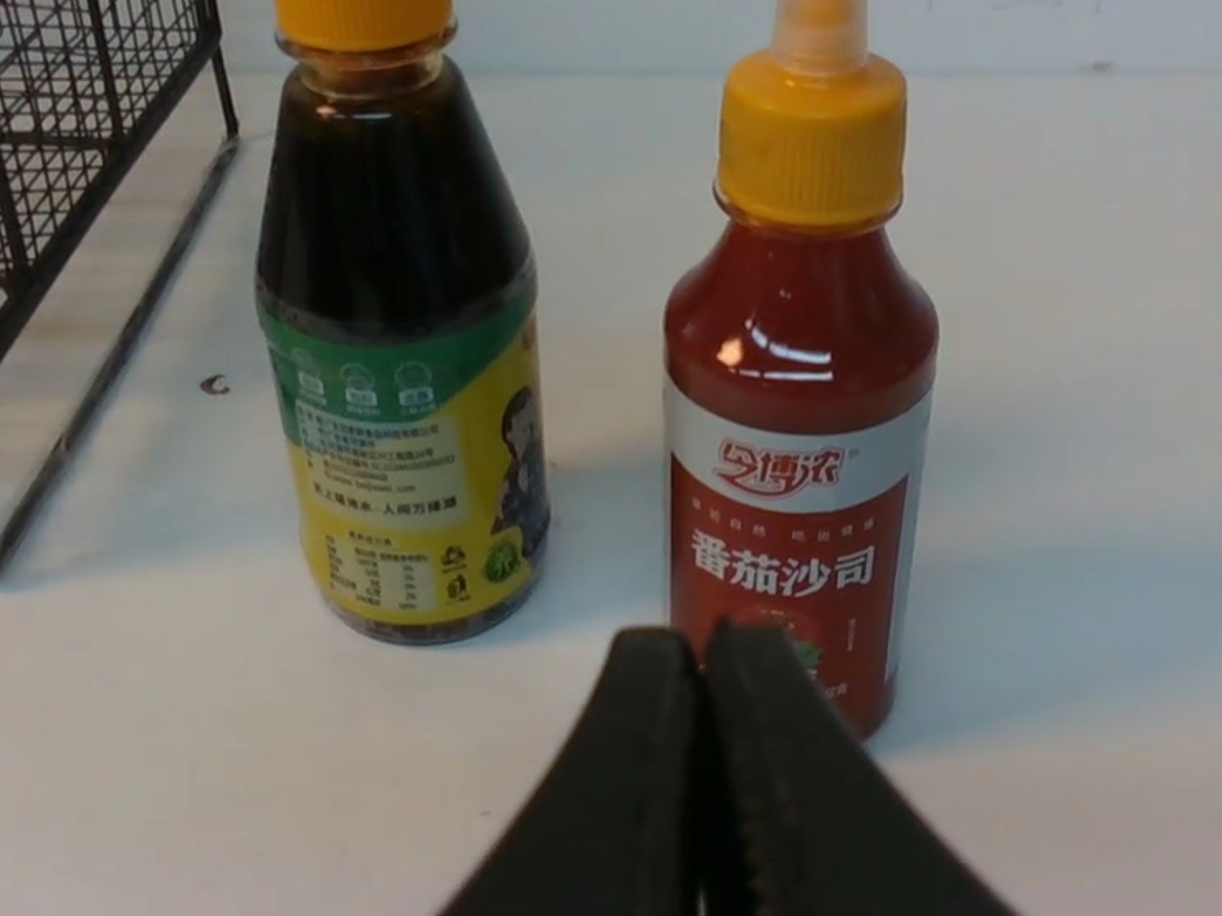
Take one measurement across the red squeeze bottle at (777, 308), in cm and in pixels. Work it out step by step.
Real span ≈ 4.8 cm
Edge pixels: (670, 294), (937, 329)
Span in the image = √((937 - 670)² + (329 - 294)²) = 269 px
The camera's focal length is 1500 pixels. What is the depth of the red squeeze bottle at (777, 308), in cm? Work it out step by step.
Distance = focal length · real span / span in the image = 1500 · 4.8 / 269 = 26.8 cm
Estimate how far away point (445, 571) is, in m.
0.329
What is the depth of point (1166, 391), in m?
0.427
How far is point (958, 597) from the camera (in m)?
0.357
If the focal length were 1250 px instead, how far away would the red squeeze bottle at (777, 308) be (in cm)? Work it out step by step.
Distance = focal length · real span / span in the image = 1250 · 4.8 / 269 = 22.3 cm
